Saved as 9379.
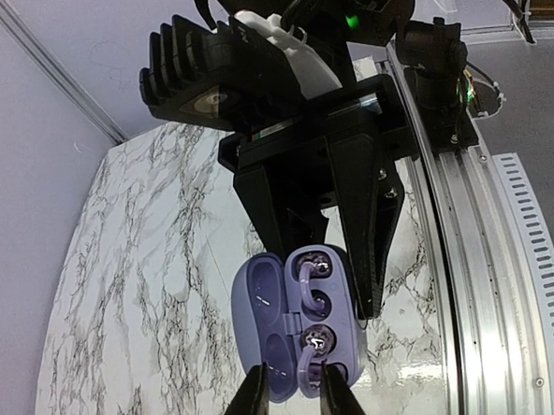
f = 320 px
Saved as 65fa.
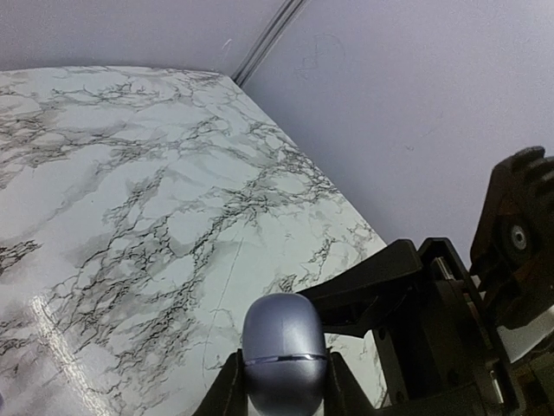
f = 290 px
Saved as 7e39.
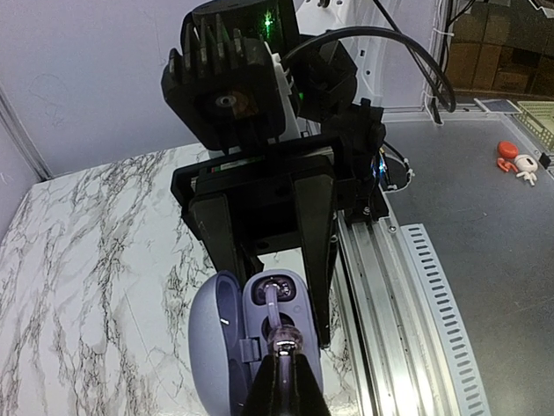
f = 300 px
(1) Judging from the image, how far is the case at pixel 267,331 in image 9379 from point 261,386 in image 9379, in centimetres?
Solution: approx 4.0 cm
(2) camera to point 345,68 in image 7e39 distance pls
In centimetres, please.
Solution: Approximately 23.8 cm.
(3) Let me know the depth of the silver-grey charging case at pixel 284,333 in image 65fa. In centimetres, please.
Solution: Around 8.0 cm.
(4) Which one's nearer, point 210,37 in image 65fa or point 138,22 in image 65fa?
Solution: Looks like point 138,22 in image 65fa.
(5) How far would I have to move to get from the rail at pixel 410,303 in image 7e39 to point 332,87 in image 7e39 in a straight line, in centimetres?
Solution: My estimate is 26.5 cm.
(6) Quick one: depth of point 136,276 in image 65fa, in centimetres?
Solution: Around 25.2 cm.
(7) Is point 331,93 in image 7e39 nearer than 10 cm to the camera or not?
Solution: Nope
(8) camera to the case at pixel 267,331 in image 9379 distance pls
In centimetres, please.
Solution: 11.8 cm, roughly.
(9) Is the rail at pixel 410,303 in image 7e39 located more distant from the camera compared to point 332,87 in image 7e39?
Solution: Yep
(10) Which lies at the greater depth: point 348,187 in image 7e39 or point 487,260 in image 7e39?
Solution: The more distant is point 487,260 in image 7e39.
